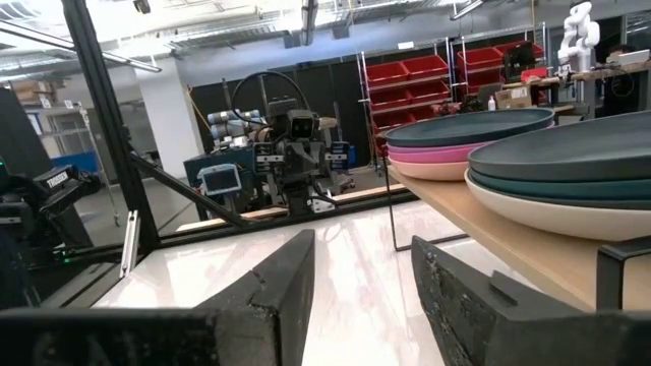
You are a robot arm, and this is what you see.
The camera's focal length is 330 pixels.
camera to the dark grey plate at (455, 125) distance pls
415mm.
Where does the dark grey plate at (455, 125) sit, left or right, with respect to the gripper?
Right.
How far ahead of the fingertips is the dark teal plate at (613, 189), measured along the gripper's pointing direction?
52mm.
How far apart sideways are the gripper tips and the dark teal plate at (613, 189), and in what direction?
Right: 128mm.
